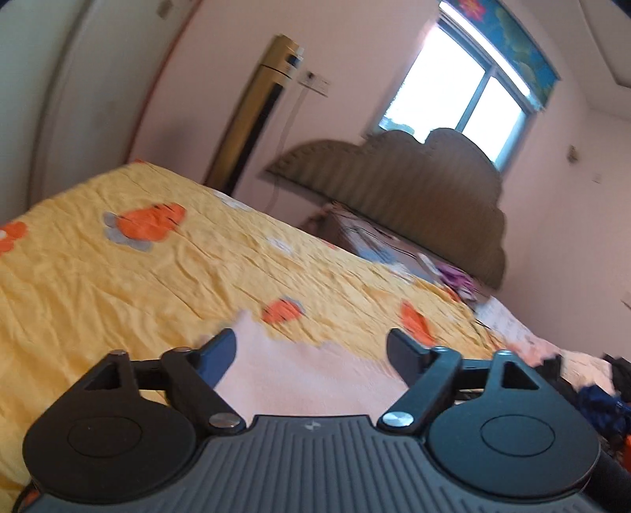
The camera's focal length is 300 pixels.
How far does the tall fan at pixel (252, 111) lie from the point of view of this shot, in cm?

90.2 cm

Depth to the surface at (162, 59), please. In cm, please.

103.4 cm

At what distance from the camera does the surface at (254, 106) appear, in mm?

896 mm

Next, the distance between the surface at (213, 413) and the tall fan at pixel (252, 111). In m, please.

1.021 m

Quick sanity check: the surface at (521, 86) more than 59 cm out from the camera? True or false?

true

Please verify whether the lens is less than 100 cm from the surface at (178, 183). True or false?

true

